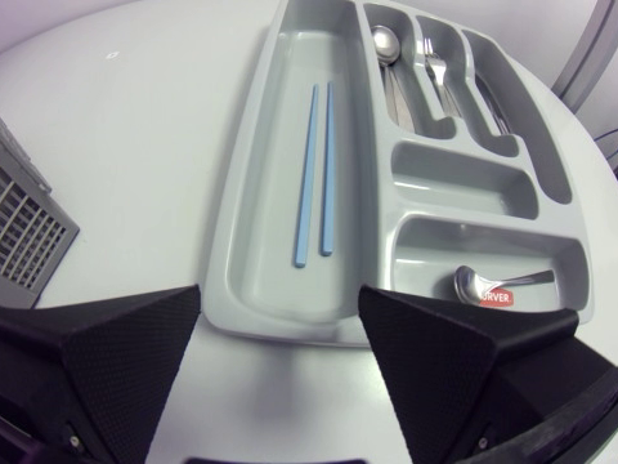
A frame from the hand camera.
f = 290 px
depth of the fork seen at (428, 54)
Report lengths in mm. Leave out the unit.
276
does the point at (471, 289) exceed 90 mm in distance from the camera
Yep.
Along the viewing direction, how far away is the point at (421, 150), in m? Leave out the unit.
0.174
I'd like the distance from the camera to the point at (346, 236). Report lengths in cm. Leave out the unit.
18.4
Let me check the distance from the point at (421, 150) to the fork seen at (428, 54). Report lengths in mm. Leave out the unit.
195
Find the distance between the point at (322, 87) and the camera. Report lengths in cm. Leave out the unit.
25.4
